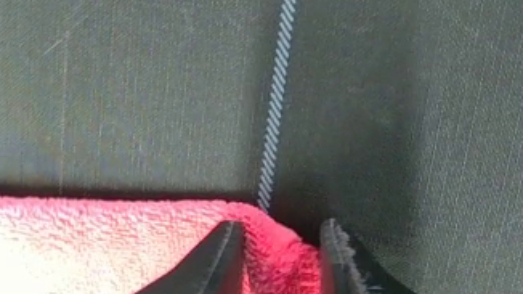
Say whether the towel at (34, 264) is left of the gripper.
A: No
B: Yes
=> B
